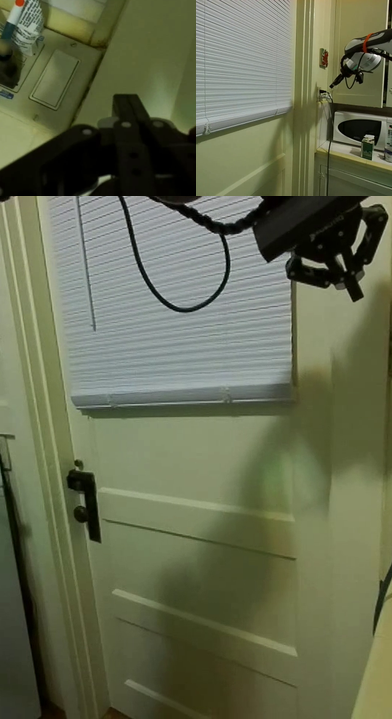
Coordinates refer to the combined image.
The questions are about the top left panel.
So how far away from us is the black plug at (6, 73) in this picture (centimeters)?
About 26.1 centimeters.
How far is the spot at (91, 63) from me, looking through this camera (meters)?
Estimated at 0.312 meters.
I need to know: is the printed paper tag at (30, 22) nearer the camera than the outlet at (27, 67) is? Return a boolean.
True
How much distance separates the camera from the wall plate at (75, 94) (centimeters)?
29.5 centimeters, roughly.
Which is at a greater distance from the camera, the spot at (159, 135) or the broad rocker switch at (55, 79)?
The broad rocker switch at (55, 79), by depth.
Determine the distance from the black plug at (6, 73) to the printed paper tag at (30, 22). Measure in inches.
Estimated: 2.2 inches.
